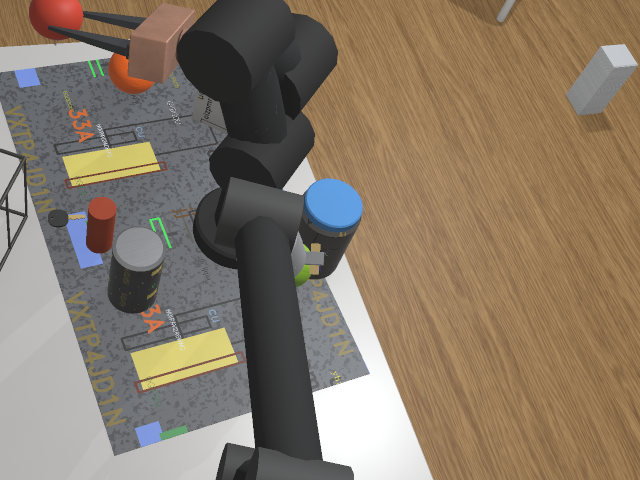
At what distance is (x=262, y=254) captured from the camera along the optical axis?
0.840 meters

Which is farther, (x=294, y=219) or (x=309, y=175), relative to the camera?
(x=309, y=175)

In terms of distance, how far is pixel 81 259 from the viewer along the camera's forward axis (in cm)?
121.5

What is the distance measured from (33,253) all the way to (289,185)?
1.300 ft

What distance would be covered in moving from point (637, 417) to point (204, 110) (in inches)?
60.58

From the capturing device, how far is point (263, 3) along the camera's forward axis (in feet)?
3.286

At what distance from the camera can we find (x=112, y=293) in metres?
1.164

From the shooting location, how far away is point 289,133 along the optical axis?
3.658ft

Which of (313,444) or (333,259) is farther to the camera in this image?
(333,259)

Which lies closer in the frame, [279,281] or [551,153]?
[279,281]

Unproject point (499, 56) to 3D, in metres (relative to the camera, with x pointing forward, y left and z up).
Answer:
(2.953, -0.598, 0.611)

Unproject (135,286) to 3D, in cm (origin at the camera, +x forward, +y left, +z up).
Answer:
(112.5, 23.4, -5.9)

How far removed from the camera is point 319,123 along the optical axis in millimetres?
2590

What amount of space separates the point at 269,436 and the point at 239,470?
0.660 feet

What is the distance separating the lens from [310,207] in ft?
3.884

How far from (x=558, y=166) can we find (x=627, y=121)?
1.249 feet

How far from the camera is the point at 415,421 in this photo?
2.152m
